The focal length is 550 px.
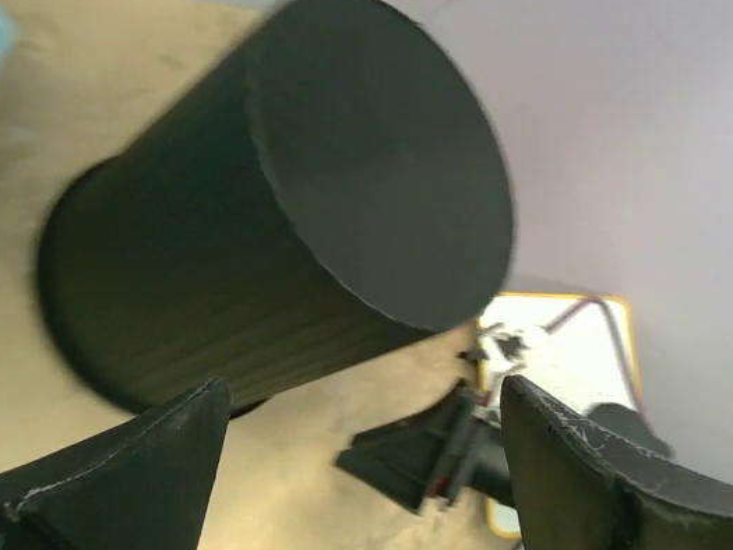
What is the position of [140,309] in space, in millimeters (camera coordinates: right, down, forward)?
(-130, 20, 318)

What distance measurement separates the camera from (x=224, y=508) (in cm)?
44.4

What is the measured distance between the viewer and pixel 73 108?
45.3 cm

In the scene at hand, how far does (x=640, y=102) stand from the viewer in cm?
65.3

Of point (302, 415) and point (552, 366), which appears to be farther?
point (552, 366)

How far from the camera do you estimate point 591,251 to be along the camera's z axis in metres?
0.730

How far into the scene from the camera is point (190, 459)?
117 mm

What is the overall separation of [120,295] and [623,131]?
2.013ft

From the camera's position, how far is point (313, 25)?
25.7 centimetres

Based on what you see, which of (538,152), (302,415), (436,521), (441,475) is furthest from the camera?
(538,152)

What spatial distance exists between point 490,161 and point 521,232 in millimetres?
492

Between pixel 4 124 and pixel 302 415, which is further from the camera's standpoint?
pixel 302 415

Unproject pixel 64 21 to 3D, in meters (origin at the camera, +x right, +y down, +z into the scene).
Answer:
(-0.250, -0.210, 0.467)

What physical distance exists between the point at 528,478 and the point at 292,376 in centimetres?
22.8

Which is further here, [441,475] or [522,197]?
[522,197]

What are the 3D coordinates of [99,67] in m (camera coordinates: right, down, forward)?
(-0.226, -0.176, 0.477)

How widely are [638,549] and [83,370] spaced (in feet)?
1.370

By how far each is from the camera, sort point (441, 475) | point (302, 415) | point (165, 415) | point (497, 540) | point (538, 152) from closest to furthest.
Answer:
point (165, 415)
point (441, 475)
point (302, 415)
point (497, 540)
point (538, 152)

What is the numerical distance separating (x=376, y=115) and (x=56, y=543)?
23.9cm

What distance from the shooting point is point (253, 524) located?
0.456m

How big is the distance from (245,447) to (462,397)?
199 mm

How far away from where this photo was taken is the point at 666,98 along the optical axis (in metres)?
0.631

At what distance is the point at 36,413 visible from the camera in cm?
37.8
